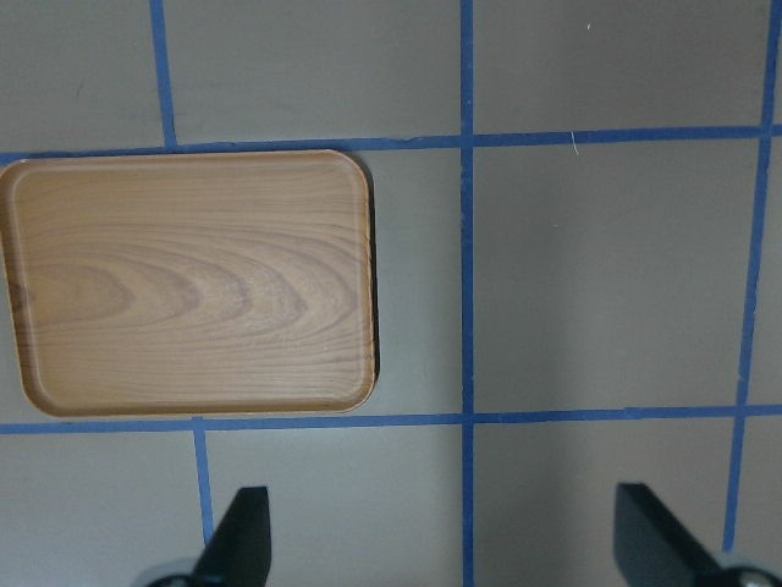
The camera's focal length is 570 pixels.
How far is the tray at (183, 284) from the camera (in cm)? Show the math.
Actual span ≈ 31.1 cm
Edges: (10, 289), (372, 279)
Span in pixels = √((372 - 10)² + (289 - 279)²) = 362 px
Depth = focal length × actual span / span in pixels = 570 × 31.1 / 362 = 49.0 cm
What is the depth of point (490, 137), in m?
0.460
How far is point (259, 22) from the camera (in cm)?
44.5
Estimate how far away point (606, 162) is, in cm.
46.2
